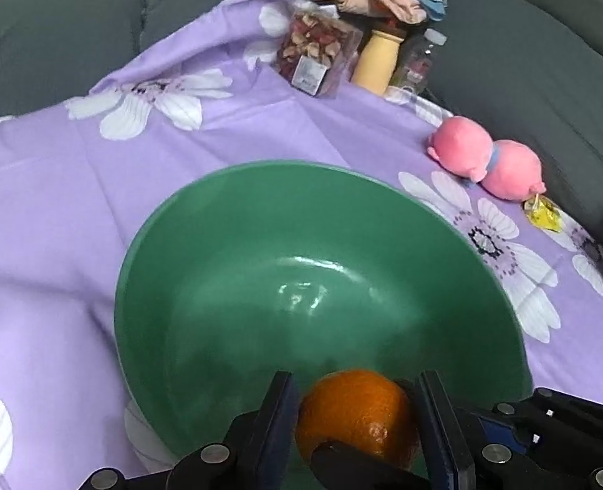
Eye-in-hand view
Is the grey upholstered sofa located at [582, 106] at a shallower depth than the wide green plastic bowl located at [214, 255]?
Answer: no
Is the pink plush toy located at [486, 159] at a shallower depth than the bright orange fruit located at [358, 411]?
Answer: no
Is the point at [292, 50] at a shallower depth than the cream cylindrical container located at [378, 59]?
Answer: yes
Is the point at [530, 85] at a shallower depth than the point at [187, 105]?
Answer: no
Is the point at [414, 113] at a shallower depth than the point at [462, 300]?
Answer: no
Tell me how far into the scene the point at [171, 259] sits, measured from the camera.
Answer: It's roughly 20.2 cm from the lens.
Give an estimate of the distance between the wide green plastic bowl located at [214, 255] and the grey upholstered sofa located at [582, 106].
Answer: Straight line: 67.9 cm.
